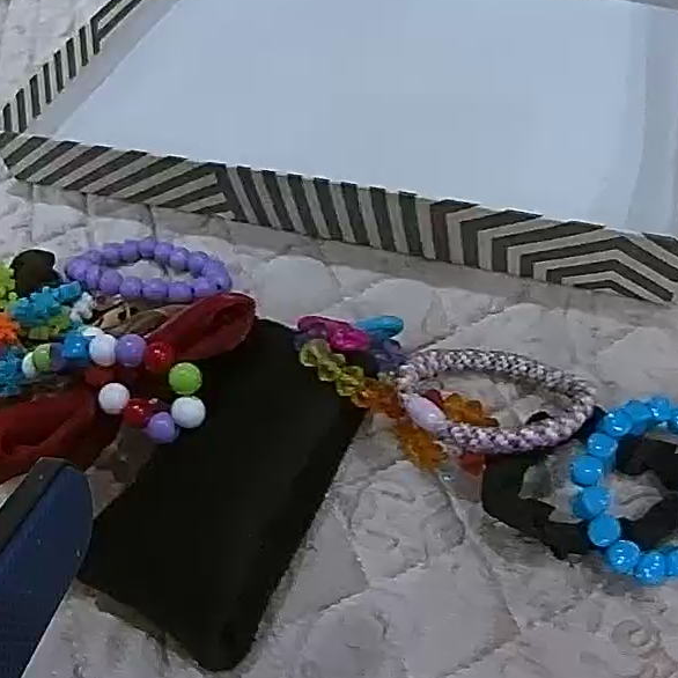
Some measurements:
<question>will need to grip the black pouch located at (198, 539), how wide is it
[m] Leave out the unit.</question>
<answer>0.046</answer>
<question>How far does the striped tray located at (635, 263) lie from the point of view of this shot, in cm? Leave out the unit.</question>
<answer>23.6</answer>
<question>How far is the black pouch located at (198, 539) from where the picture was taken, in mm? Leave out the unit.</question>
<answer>179</answer>
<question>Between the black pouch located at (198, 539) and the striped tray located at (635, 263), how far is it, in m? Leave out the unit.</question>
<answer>0.167</answer>
